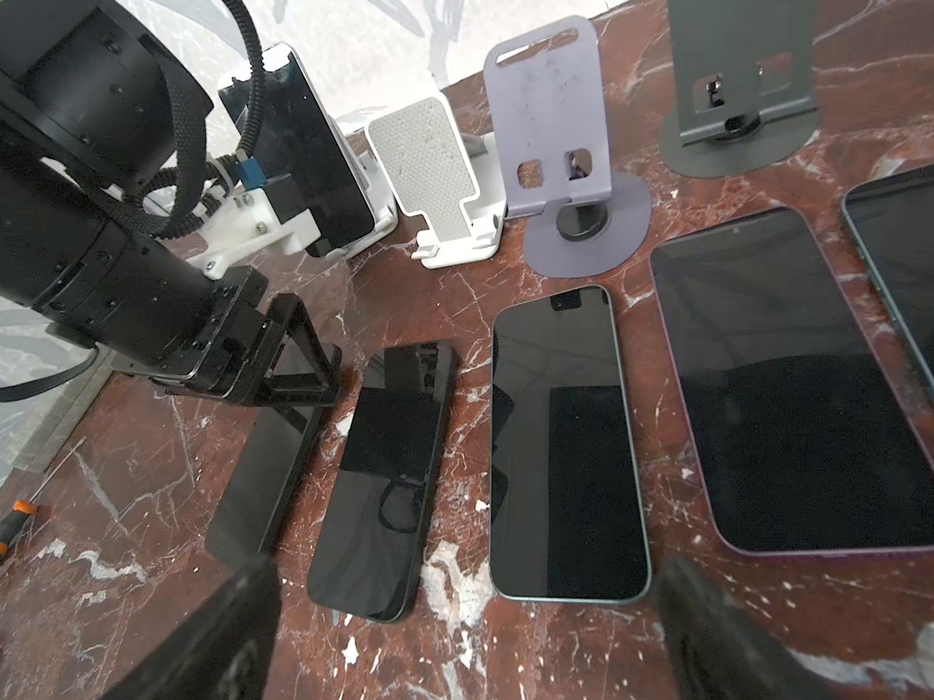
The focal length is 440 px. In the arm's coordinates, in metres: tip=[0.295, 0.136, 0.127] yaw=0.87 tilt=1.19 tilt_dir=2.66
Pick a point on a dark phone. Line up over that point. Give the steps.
Dark phone: at (570, 544)
Where the gripper would land: (598, 626)
Offset right in the image ≈ -0.004 m
Offset up in the image ≈ 0.028 m
Image right, in the arm's axes = (cos(yaw), sin(yaw)) = (cos(0.87), sin(0.87)) = (0.645, 0.764)
Image up, in the arm's axes = (-sin(yaw), cos(yaw)) = (-0.764, 0.645)
Move = offset right · image right + offset up · image up = -0.004 · (0.645, 0.764) + 0.028 · (-0.764, 0.645) = (-0.024, 0.015) m
Goal = tip + move = (0.295, 0.136) + (-0.024, 0.015) = (0.271, 0.151) m
Distance to move = √((-0.024)² + 0.015²) = 0.028 m
Lined up before the move (within 0.02 m)? 0.028 ≥ 0.02, so no
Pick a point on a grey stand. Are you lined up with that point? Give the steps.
Grey stand: at (745, 116)
Where the gripper would land: (598, 626)
Offset right in the image ≈ 0.131 m
Offset up in the image ≈ 0.205 m
Image right, in the arm's axes = (cos(yaw), sin(yaw)) = (cos(0.87), sin(0.87)) = (0.645, 0.764)
Image up, in the arm's axes = (-sin(yaw), cos(yaw)) = (-0.764, 0.645)
Move = offset right · image right + offset up · image up = 0.131 · (0.645, 0.764) + 0.205 · (-0.764, 0.645) = (-0.072, 0.232) m
Goal = tip + move = (0.295, 0.136) + (-0.072, 0.232) = (0.223, 0.368) m
Distance to move = √((-0.072)² + 0.232²) = 0.243 m
Lined up (within 0.02 m)? 0.243 ≥ 0.02, so no
